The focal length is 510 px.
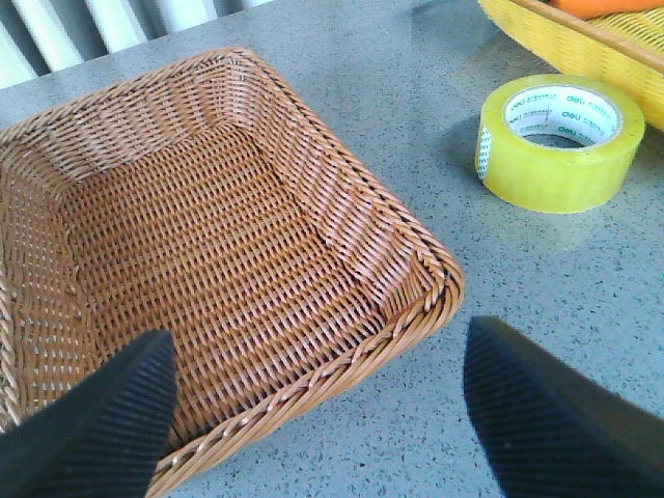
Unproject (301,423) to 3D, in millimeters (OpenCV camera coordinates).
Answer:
(-18, 115, 297)

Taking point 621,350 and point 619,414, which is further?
point 621,350

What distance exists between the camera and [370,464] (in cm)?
27.9

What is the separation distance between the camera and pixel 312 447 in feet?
0.943

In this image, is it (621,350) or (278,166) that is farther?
(278,166)

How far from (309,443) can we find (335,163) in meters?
0.180

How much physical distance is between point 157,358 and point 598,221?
0.353 m

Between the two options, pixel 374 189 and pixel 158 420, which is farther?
pixel 374 189

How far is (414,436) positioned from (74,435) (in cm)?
24.6

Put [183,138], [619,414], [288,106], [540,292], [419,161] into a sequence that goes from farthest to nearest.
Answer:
1. [183,138]
2. [419,161]
3. [288,106]
4. [540,292]
5. [619,414]

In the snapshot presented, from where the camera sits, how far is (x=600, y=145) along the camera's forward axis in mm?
353

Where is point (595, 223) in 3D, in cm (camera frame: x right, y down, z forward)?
(18.9, -0.2, 36.9)

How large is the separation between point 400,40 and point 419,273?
0.369 m

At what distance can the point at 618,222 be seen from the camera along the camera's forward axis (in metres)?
0.367

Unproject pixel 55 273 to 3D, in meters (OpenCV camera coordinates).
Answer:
(-0.194, 0.033, 0.359)

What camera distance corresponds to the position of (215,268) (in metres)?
0.366

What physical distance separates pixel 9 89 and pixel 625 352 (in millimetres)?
672

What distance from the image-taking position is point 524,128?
0.434 metres

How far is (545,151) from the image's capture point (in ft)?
1.167

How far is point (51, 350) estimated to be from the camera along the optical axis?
30.0 cm

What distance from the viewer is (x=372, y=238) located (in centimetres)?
32.9

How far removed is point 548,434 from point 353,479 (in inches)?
8.80

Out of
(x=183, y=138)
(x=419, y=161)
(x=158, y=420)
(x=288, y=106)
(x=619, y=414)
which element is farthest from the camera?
(x=183, y=138)
